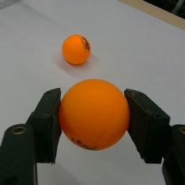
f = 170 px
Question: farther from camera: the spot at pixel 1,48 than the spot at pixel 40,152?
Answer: yes

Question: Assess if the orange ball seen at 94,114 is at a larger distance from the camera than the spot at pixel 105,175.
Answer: no

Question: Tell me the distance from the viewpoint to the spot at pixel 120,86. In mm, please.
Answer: 230 mm

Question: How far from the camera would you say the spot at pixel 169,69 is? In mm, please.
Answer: 266 mm

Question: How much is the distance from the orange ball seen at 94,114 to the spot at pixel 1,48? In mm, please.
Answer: 226 mm

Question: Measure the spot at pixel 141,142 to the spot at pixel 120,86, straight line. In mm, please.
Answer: 155 mm

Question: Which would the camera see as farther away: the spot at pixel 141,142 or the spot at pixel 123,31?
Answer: the spot at pixel 123,31

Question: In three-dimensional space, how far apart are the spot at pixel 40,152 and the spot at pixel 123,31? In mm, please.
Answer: 284 mm

